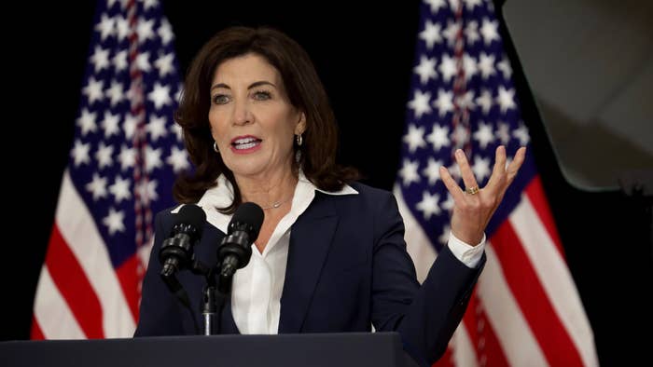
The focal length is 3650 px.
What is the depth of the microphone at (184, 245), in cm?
617.2
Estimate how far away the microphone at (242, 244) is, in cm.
612.9
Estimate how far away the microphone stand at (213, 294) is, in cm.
622.4
